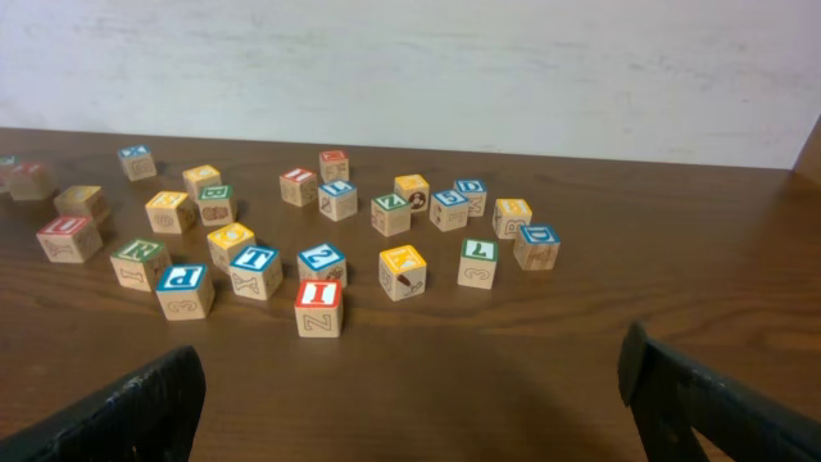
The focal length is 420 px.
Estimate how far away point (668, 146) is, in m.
0.599
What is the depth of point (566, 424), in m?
0.254
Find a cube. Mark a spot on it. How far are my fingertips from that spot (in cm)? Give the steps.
Where the fingertips would meet: at (405, 382), depth ≈ 9.5 cm
Cube: at (403, 267), depth ≈ 32.9 cm
Ahead = object depth - fingertip depth = 32.9 - 9.5 = 23.4 cm
Right of the fingertips ≈ -0.2 cm
Down from the fingertips ≈ -0.5 cm
Total distance = √(ahead² + right² + down²) = √(23.4² + (-0.2)² + (-0.5)²) = 23.4 cm
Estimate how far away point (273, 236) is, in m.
0.410
